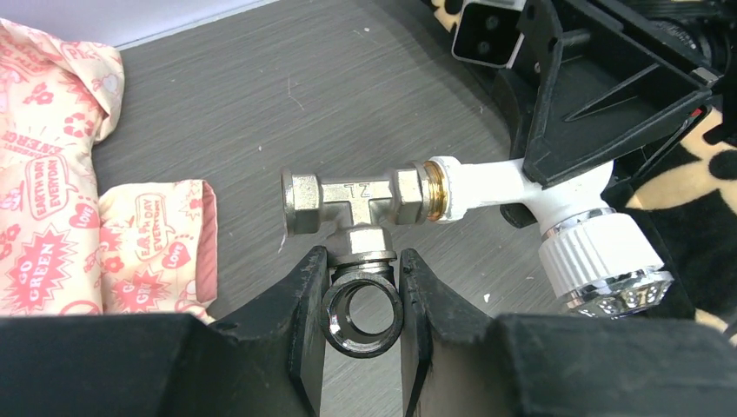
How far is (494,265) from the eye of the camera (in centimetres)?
45.0

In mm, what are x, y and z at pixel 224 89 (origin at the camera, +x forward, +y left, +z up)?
(476, 183, 155)

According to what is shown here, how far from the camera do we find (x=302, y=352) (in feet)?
0.270

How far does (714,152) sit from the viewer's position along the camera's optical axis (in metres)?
0.373

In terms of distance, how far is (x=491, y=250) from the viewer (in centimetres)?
45.7

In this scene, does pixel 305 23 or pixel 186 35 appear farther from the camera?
pixel 305 23

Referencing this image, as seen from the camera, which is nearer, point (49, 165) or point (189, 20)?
point (49, 165)

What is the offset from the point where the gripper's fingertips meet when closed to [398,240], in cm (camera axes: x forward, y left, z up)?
(29.0, -3.8, -1.7)

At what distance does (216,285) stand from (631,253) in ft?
1.151

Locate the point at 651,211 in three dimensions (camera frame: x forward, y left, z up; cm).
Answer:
(40.1, -30.6, -0.1)

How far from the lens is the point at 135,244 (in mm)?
370

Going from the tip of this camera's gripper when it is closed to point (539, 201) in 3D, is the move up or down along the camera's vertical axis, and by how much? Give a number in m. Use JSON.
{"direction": "up", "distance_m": 0.022}

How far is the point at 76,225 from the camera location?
33.0 centimetres

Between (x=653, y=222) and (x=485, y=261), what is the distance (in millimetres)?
180

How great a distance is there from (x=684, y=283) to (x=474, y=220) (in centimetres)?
22.1

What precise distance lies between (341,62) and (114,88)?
28.0 centimetres

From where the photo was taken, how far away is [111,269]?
0.361 metres

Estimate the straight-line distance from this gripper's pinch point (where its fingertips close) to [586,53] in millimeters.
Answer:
147

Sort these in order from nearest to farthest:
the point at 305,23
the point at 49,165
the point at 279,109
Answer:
the point at 49,165, the point at 279,109, the point at 305,23

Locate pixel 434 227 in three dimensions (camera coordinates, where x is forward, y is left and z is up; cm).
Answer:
(45.5, -8.0, -2.0)

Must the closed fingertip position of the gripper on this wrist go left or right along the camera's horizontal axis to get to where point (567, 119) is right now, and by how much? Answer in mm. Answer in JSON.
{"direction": "right", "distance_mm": 87}

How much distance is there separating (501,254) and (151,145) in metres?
0.432

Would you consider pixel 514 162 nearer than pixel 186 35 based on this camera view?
Yes

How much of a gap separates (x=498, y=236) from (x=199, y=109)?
401mm

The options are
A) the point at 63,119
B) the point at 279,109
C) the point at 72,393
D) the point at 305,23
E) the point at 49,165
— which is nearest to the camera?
the point at 72,393

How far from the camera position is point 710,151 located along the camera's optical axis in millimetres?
374

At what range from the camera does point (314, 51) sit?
0.528 m
